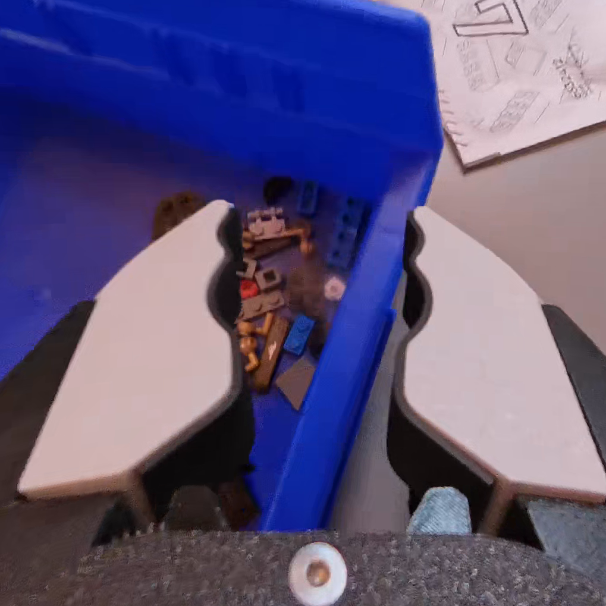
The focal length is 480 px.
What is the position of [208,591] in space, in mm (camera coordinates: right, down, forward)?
(-9, 28, 52)

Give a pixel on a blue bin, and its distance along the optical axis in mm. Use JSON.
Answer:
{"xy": [65, 20], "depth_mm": 170}

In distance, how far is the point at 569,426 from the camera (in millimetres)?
70

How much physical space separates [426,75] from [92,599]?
0.14 metres

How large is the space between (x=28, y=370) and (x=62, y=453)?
0.73 inches

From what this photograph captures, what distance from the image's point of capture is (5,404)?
0.07m

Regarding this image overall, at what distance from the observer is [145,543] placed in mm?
56

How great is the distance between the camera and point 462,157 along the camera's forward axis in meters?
0.21

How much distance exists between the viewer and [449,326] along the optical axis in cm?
8.6

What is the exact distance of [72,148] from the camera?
23.8 centimetres

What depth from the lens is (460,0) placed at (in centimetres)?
21.9

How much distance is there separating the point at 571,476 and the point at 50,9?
0.685 ft

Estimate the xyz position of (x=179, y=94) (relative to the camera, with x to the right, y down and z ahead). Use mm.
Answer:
(-50, -87, 189)

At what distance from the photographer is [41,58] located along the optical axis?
0.20m
